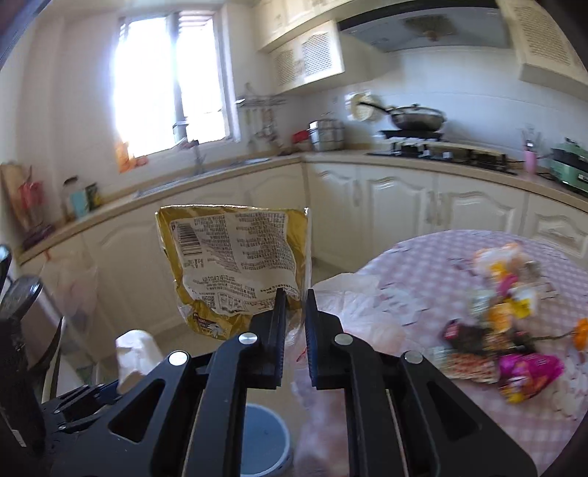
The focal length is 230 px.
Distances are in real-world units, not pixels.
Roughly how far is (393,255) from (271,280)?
0.272 m

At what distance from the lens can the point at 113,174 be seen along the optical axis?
3.578 ft

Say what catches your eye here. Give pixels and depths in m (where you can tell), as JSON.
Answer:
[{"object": "wrappers", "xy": [504, 323]}, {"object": "window", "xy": [169, 84]}, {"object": "gold snack bag", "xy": [235, 252], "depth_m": 0.130}]

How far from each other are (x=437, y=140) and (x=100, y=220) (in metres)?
1.664

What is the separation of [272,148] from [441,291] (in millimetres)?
1801

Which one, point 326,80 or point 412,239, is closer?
point 412,239

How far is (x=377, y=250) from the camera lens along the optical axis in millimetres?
1143

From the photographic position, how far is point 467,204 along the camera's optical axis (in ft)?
2.231

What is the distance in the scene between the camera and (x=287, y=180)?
4.278 ft

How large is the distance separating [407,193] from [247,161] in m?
1.022

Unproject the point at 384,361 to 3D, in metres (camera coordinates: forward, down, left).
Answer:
(0.071, 0.046, -0.034)

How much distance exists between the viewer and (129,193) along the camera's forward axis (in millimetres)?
1203

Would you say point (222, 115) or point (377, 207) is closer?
point (377, 207)

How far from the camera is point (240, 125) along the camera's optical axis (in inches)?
62.57

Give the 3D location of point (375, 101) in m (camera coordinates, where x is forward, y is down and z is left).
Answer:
(1.322, -0.975, -0.578)

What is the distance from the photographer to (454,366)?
141mm

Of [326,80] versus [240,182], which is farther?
[326,80]

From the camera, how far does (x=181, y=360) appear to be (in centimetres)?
6.3
